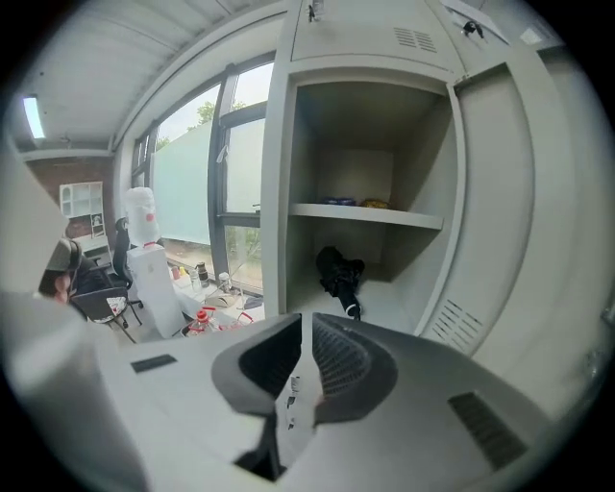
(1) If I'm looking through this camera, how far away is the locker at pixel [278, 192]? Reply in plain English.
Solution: Relative to the camera, the locker at pixel [278, 192] sits at a depth of 0.191 m.
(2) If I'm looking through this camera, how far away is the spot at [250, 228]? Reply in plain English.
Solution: Relative to the camera, the spot at [250, 228] sits at a depth of 1.103 m.
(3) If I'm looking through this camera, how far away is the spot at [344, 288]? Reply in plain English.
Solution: Relative to the camera, the spot at [344, 288] sits at a depth of 0.315 m.
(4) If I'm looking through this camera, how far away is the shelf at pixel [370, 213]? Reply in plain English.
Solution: Relative to the camera, the shelf at pixel [370, 213] sits at a depth of 0.215 m.
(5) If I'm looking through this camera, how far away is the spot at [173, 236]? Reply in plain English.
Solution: Relative to the camera, the spot at [173, 236] sits at a depth of 1.430 m.
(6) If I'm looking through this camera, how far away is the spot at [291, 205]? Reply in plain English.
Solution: Relative to the camera, the spot at [291, 205] sits at a depth of 0.244 m.
